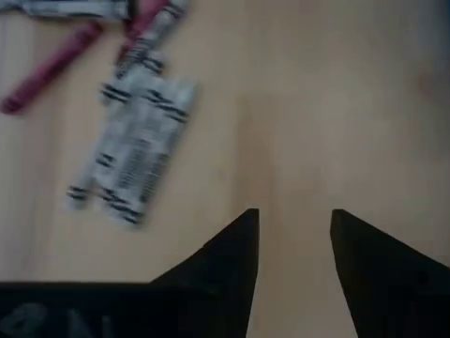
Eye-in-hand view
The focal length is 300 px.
The lateral move that lines the hand up with the silver-grey at [133, 154] is 87 millimetres left.
The forward offset of the silver-grey at [133, 154] from the gripper's fingertips along the approach axis is 66 millimetres.
To line the gripper up with the silver-grey at [133, 154] in its own frame, it must move 6 millimetres up.
